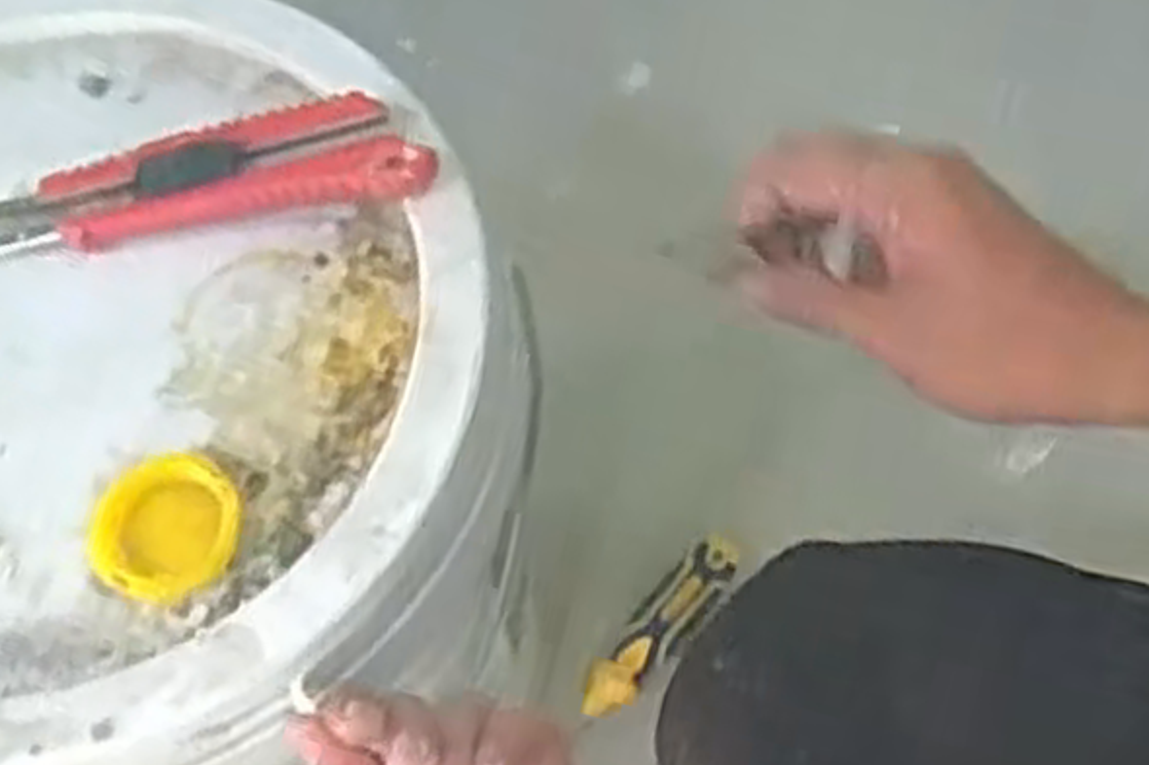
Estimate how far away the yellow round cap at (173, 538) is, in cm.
45.2
